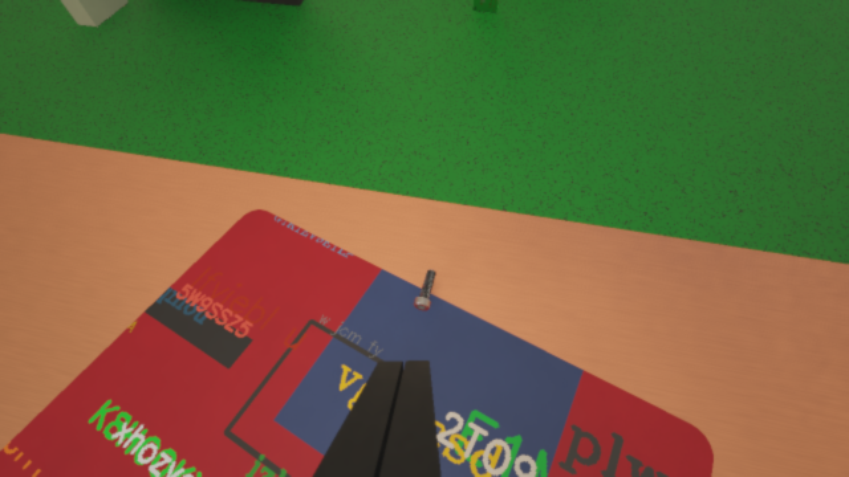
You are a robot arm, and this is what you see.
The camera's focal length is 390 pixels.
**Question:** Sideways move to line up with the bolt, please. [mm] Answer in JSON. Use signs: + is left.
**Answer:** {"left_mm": -3}

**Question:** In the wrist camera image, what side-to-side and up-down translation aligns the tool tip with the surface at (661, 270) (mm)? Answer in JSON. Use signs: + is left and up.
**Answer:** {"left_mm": -146, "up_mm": 8}

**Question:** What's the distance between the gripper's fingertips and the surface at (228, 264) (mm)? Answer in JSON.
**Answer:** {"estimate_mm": 177}

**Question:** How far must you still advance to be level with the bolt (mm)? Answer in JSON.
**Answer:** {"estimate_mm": 110}

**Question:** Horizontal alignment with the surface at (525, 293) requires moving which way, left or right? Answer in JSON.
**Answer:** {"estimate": "right"}

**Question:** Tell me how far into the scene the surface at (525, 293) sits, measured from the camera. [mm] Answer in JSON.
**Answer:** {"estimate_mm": 233}

